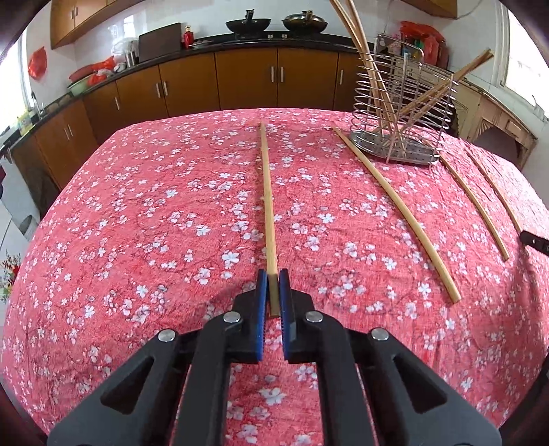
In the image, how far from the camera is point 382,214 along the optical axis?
0.170 m

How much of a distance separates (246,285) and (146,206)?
0.415 ft

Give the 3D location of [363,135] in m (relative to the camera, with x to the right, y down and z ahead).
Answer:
(0.125, -0.122, 0.258)

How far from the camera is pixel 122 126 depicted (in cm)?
120.0

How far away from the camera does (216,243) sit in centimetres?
15.0

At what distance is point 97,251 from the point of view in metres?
0.140

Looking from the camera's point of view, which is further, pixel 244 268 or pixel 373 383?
pixel 244 268

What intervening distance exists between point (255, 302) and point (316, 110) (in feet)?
1.158

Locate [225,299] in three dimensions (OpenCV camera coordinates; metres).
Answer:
(-0.030, 0.047, 0.122)

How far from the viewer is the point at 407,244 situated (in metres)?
0.149

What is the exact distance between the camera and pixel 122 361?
86 mm

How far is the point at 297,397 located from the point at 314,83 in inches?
57.10

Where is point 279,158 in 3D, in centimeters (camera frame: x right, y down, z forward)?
(0.6, -7.1, 22.6)

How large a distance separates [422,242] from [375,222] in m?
0.047

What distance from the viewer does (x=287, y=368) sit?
95mm

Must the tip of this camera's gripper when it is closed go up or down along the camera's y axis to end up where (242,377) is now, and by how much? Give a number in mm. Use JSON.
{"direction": "down", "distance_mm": 48}

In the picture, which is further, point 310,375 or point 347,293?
point 347,293

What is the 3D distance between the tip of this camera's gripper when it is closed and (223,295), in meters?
0.034

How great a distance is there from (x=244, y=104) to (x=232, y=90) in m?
0.132

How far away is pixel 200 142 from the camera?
254 millimetres

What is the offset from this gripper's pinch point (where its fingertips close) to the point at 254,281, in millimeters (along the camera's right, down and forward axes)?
(-12, 2, 0)

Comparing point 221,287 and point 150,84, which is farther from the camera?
point 150,84

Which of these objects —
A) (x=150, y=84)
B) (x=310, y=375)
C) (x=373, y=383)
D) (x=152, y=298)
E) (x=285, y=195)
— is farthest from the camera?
(x=150, y=84)

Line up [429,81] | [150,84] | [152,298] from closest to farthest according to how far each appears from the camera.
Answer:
[152,298]
[429,81]
[150,84]

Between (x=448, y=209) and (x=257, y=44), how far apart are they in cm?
130.7

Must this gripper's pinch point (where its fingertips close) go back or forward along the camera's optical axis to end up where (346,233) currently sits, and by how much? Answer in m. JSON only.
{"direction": "forward", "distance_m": 0.025}

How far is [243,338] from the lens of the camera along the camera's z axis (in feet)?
0.216
